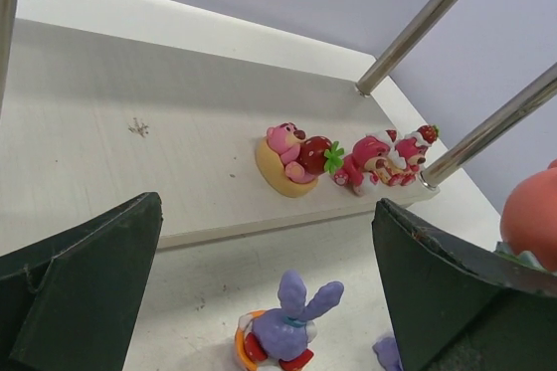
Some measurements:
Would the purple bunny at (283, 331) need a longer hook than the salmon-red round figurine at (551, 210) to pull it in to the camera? yes
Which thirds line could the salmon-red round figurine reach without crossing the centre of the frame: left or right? right
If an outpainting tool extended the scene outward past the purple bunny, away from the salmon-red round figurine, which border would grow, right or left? left
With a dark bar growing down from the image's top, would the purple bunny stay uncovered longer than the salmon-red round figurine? yes
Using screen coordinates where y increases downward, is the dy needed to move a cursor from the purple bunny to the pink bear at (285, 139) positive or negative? negative
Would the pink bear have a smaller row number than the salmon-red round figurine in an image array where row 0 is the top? yes
